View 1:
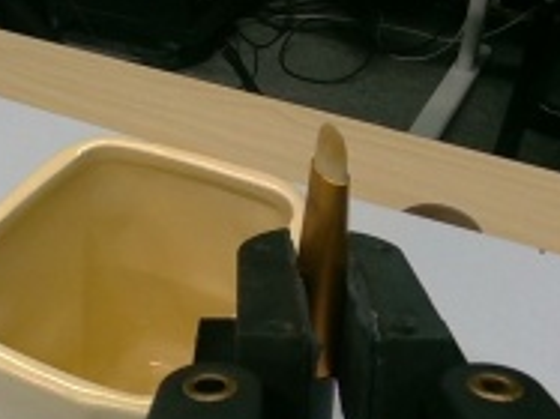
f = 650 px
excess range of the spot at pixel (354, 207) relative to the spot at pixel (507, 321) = 56 mm
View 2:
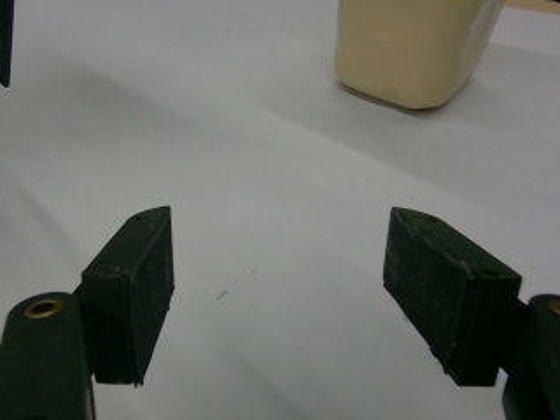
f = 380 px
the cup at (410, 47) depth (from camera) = 229 mm
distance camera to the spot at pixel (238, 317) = 168 mm
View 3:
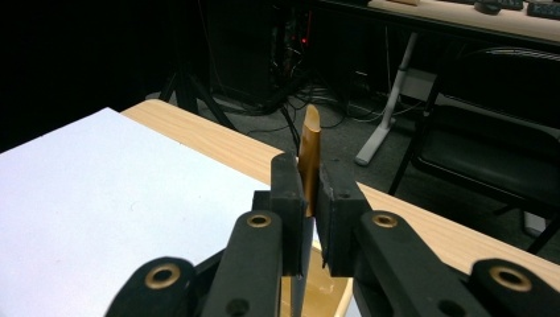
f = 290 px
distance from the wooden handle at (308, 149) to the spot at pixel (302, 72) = 2033 mm
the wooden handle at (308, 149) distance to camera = 93 mm
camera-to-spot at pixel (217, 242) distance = 342 mm
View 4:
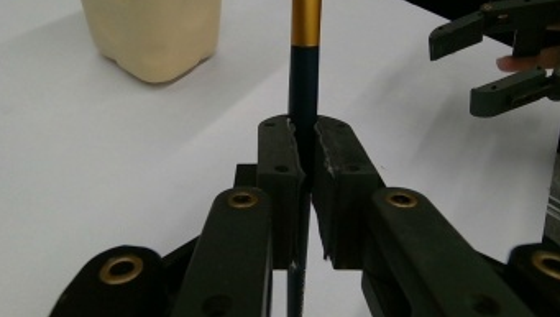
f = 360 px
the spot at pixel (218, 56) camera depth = 323 mm
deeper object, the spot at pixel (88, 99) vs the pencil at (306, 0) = The spot at pixel (88, 99)
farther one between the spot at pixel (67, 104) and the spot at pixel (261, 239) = The spot at pixel (67, 104)
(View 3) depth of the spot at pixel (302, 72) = 2028 mm
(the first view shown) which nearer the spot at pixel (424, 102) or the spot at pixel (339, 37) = The spot at pixel (424, 102)
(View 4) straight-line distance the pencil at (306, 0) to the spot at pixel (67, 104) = 240 mm
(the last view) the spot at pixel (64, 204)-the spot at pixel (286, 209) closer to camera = The spot at pixel (286, 209)
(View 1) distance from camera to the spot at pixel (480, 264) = 308 mm
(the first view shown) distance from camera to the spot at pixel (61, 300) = 206 mm
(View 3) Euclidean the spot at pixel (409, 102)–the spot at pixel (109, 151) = 1687 mm
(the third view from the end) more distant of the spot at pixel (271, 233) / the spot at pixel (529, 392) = The spot at pixel (271, 233)
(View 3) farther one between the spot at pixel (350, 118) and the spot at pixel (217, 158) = The spot at pixel (350, 118)
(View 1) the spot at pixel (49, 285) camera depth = 198 mm
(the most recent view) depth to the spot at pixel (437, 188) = 274 mm
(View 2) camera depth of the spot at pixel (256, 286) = 178 mm
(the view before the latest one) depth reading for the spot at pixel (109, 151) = 460 mm
